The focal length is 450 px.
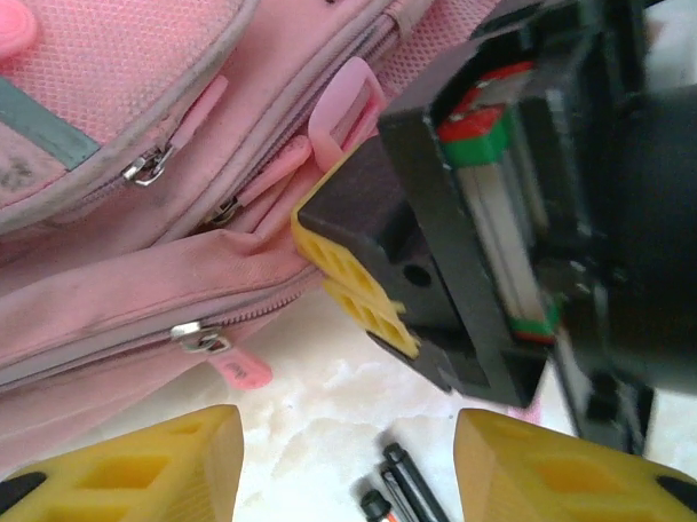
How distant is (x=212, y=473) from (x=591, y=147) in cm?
8.2

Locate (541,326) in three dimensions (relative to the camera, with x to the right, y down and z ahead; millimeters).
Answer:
(32, 11, 75)

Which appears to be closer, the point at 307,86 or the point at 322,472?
the point at 307,86

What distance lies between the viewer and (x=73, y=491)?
6.0 centimetres

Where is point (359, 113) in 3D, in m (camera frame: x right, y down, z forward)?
(0.004, -0.049, 0.150)

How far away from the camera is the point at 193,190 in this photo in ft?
0.41

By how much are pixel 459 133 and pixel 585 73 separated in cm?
2.4

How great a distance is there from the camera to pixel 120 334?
11.1cm

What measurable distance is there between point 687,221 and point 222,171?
0.11 m

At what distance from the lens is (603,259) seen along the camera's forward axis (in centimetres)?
6.8

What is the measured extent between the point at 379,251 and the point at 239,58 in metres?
0.08

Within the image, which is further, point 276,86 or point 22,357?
point 276,86

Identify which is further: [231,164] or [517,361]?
[231,164]

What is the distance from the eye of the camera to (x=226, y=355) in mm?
132

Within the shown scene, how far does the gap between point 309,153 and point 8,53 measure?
79mm

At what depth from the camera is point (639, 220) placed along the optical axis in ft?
0.22

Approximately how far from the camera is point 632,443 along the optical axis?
0.09 metres

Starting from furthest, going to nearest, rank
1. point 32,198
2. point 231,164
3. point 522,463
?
point 231,164, point 32,198, point 522,463

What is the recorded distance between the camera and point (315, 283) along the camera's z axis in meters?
0.14

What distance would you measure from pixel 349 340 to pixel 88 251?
98 mm

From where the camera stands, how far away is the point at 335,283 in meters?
0.13

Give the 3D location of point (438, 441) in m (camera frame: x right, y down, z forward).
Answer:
(0.037, 0.073, 0.182)

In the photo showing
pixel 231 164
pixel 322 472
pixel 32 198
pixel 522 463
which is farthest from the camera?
pixel 322 472
